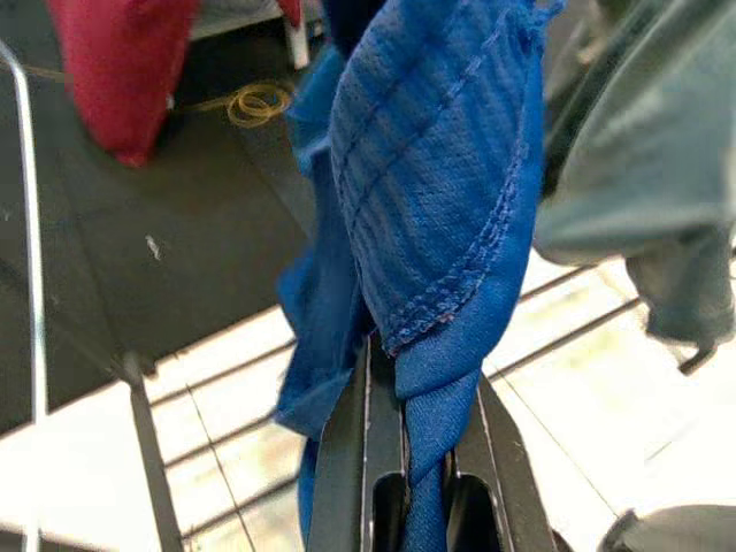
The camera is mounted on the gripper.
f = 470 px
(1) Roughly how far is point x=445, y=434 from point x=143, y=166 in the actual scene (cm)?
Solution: 127.7 centimetres
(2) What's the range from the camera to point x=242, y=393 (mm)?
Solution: 834 millimetres
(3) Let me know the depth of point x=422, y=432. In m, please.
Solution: 0.071 metres
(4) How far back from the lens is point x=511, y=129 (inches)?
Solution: 2.7 inches
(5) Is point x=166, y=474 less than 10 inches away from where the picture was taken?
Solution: no
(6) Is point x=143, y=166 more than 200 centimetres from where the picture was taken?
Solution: no
